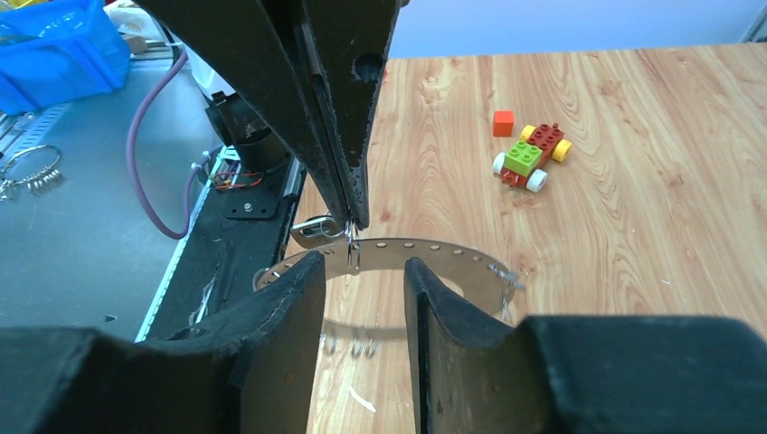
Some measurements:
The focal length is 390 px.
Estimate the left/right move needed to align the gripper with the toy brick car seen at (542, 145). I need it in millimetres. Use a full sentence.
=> I need to move sideways to line up with the toy brick car seen at (542, 145), and the move is 207 mm right.
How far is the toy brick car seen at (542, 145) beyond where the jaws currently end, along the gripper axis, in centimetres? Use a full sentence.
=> The gripper's remaining advance to be level with the toy brick car seen at (542, 145) is 29.4 cm.
